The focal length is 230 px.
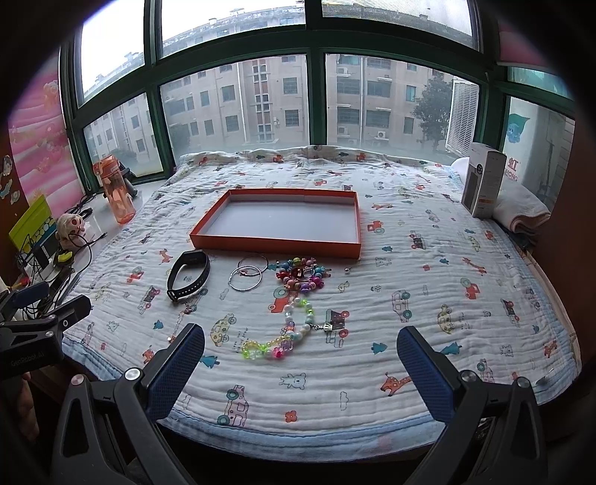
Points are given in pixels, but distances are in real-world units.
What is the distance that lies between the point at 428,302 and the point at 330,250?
0.562 ft

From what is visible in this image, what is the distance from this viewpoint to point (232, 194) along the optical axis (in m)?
0.533

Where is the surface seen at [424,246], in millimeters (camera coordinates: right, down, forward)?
(231, -22, 379)

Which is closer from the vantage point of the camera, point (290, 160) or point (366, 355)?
point (366, 355)

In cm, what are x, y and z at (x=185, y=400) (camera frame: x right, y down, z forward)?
(-12.4, 15.4, 19.2)

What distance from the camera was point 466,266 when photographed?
13.01 inches

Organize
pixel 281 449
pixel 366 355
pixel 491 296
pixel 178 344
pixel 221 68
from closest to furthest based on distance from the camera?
pixel 178 344
pixel 281 449
pixel 366 355
pixel 491 296
pixel 221 68

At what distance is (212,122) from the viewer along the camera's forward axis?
700 millimetres

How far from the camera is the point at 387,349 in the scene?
23.9cm

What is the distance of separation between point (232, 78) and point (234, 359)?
828mm

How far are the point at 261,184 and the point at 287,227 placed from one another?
23.6 cm

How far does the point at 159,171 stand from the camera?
0.833m

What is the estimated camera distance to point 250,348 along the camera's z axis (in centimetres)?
25.0

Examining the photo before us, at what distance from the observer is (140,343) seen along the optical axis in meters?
0.247

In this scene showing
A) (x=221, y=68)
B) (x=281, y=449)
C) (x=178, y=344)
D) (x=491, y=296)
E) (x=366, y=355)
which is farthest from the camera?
(x=221, y=68)

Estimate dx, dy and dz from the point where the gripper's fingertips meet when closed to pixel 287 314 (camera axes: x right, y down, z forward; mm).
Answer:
(-17, 34, 155)

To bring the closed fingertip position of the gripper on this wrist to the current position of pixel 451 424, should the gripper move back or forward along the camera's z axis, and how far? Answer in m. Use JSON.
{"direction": "back", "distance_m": 0.088}

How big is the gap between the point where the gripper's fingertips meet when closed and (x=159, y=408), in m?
0.090

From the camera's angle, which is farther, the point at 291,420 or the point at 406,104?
the point at 406,104

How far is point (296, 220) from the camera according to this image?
0.459 meters

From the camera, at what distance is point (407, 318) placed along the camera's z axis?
0.269 meters

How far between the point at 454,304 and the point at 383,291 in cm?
11.3

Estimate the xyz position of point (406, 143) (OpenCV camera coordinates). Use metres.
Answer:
(0.381, -0.409, 0.679)

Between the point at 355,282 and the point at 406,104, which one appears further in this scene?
the point at 406,104

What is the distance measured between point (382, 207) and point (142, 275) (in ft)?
1.719

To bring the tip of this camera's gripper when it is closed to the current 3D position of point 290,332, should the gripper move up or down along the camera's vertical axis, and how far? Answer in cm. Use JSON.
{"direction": "down", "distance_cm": 5.0}

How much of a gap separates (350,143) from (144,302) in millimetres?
755
